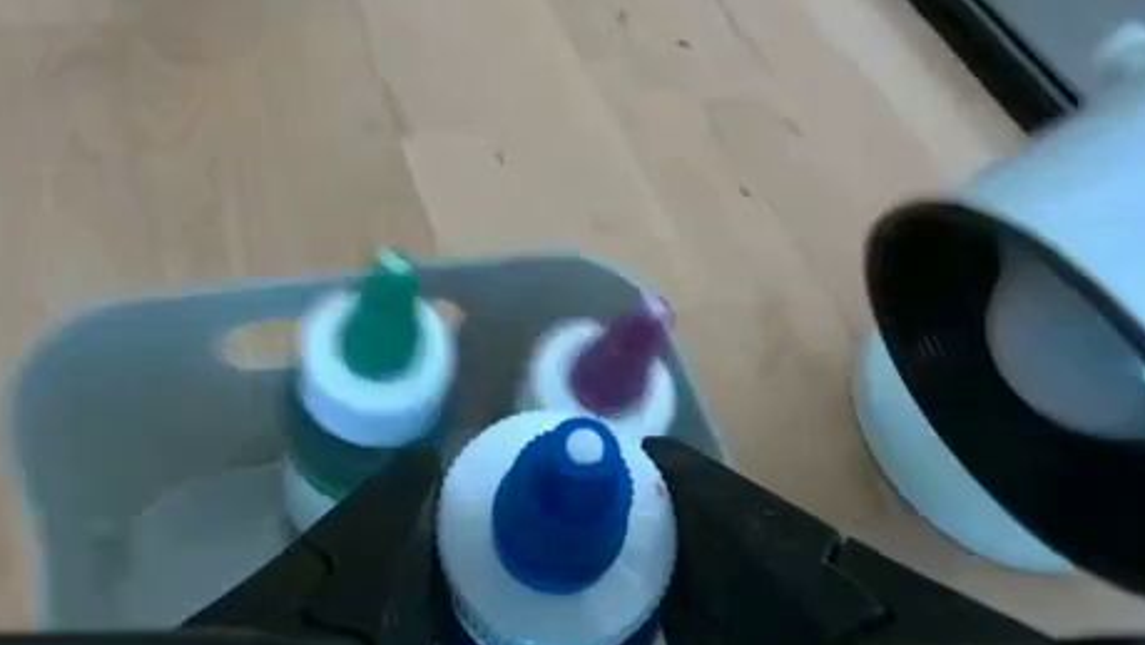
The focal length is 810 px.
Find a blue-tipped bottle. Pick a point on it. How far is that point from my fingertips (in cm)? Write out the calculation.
Where the fingertips would meet: pixel (543, 468), depth ≈ 10.9 cm
Blue-tipped bottle: pixel (553, 531), depth ≈ 7.8 cm
Ahead = object depth - fingertip depth = 7.8 - 10.9 = -3.1 cm
Right of the fingertips ≈ -0.2 cm
Down from the fingertips ≈ 0.1 cm
Straight-line distance = √(ahead² + right² + down²) = √((-3.1)² + (-0.2)² + 0.1²) = 3.1 cm
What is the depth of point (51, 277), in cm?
25.4
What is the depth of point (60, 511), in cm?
16.5
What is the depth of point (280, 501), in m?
0.224
